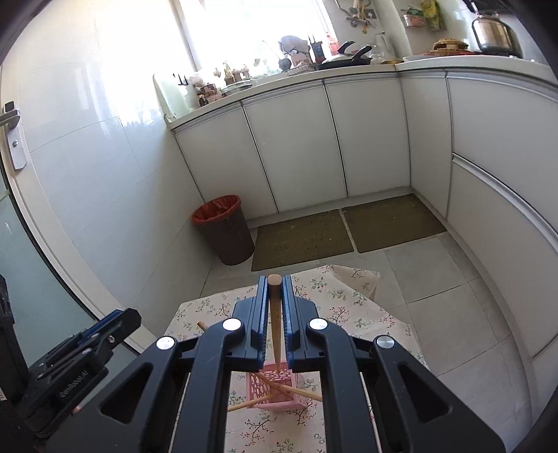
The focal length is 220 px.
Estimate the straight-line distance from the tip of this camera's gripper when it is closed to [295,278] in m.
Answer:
0.417

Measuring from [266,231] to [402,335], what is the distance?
3.284ft

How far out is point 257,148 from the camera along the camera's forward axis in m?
1.017

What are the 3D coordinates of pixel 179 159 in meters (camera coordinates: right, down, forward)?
(-0.506, -0.374, 1.017)

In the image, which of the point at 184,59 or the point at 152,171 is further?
the point at 184,59

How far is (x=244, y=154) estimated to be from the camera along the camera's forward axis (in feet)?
3.397

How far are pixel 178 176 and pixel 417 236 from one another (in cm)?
120.5

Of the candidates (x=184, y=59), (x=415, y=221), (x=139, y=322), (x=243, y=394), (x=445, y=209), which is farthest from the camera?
(x=184, y=59)

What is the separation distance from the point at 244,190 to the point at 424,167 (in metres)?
0.960

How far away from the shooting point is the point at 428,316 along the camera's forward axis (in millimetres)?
546

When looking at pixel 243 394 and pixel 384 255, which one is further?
pixel 384 255

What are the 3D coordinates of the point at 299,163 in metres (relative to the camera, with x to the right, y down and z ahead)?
(0.120, -0.338, 1.052)

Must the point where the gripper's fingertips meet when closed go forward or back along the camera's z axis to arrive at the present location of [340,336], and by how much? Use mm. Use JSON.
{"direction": "back", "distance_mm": 60}

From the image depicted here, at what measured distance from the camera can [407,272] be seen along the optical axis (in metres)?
0.727

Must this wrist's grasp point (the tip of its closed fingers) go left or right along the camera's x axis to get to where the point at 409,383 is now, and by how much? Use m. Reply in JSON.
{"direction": "right", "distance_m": 0.043}

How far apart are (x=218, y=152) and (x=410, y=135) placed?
1.009 metres

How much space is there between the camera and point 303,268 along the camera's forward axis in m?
0.942

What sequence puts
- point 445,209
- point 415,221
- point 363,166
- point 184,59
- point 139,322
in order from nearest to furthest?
point 139,322
point 445,209
point 415,221
point 363,166
point 184,59

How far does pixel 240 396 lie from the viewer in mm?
326

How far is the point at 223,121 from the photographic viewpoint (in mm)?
937

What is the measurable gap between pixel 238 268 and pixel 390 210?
0.878 meters

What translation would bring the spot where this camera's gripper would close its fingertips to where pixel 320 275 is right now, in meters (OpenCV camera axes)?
(0.111, 0.075, 0.389)

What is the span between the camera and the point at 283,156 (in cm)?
103.5

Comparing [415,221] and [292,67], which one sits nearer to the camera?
[415,221]

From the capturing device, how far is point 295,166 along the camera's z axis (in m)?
1.064

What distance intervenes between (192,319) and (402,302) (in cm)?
68.7

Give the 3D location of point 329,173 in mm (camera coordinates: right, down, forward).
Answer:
(282, -299, 1072)
